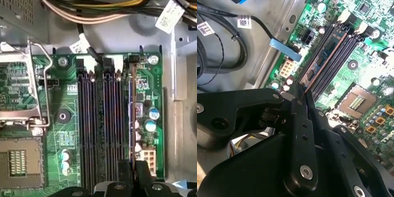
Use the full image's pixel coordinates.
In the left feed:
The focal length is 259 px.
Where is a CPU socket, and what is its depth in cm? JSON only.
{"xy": [14, 160], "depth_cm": 20.7}
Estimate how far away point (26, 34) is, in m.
0.163
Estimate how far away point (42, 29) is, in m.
0.195
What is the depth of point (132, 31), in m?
0.216
